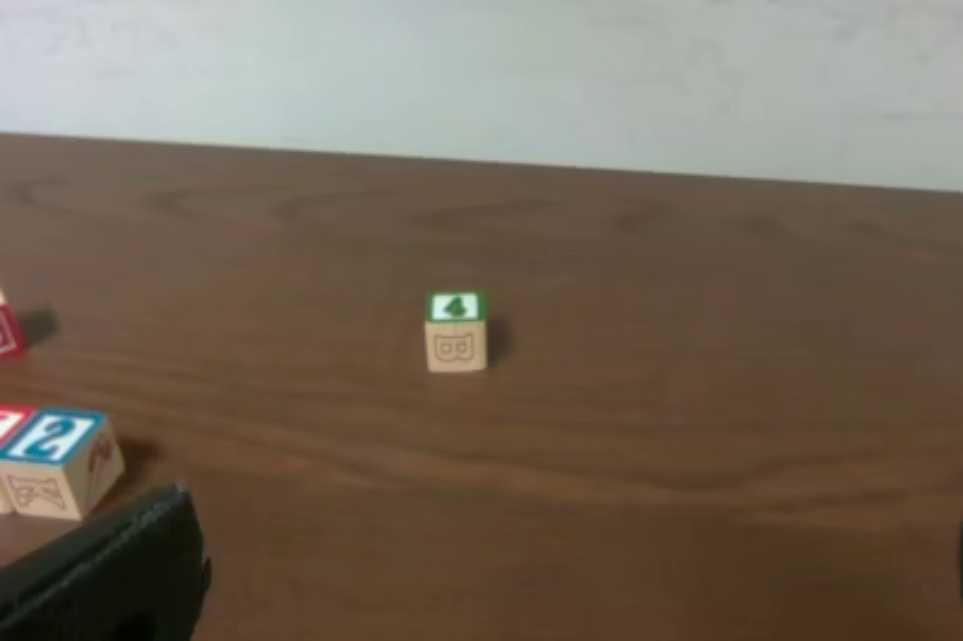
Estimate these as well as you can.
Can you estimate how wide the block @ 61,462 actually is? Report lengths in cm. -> About 4.7 cm
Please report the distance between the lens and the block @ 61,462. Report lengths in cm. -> About 29.0 cm
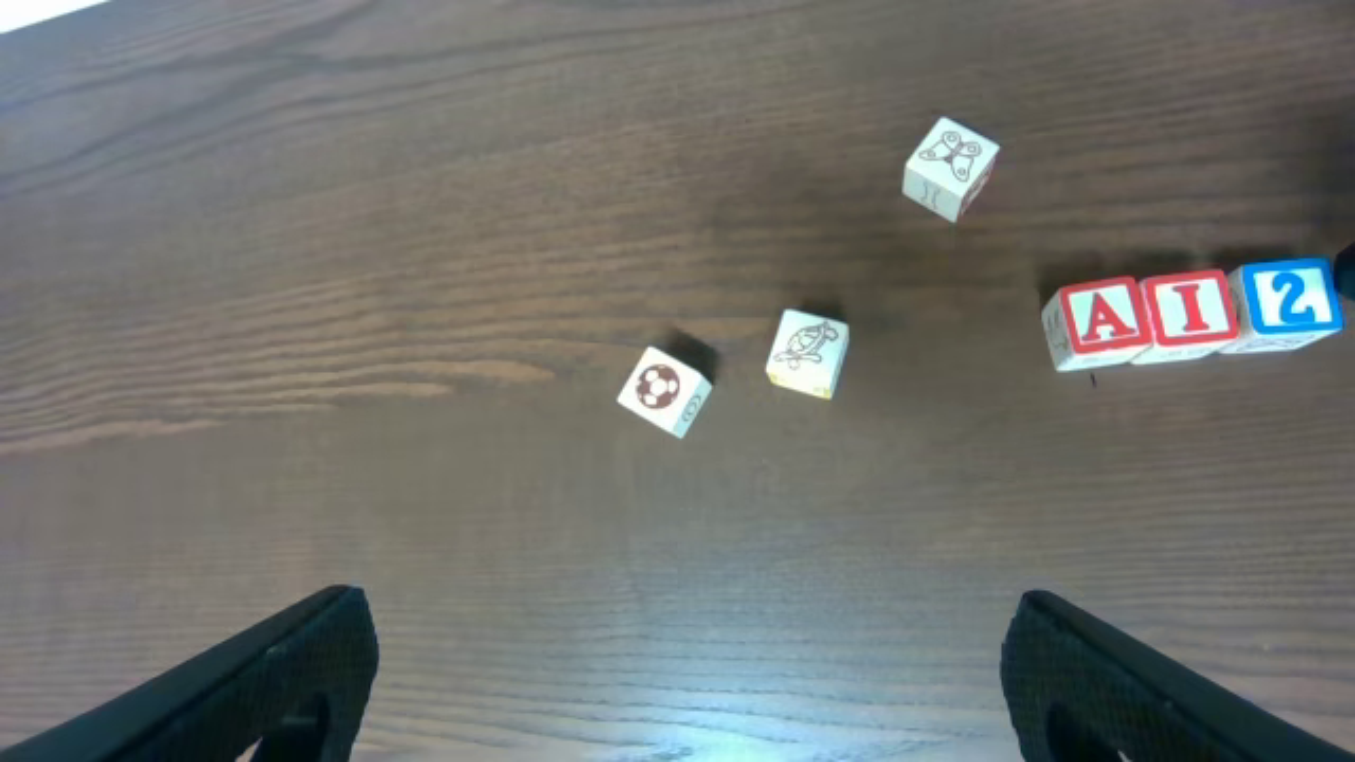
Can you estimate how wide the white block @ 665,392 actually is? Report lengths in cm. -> About 3.4 cm
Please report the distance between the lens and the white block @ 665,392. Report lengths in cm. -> About 31.5 cm
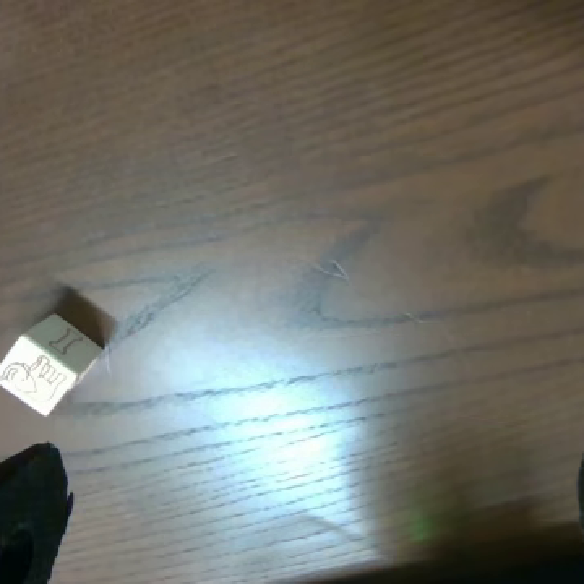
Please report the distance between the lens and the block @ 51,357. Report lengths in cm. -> About 23.5 cm
